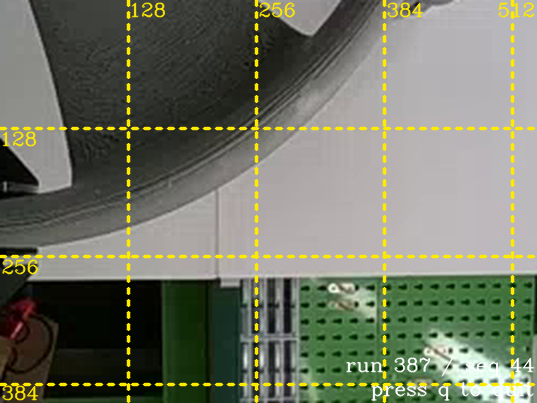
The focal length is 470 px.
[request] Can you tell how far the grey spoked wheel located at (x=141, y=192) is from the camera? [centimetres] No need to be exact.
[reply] 12 cm
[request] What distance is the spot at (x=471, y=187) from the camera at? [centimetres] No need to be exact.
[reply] 52 cm
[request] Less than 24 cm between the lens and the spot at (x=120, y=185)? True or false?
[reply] true
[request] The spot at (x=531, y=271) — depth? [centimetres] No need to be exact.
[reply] 53 cm
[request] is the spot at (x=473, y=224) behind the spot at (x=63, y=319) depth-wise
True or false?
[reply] false
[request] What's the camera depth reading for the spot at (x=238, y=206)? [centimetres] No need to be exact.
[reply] 48 cm
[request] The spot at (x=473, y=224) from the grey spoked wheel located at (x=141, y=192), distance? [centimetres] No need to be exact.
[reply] 47 cm
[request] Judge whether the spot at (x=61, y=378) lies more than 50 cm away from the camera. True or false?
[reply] true
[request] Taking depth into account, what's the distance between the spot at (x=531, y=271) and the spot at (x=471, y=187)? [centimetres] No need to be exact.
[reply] 12 cm
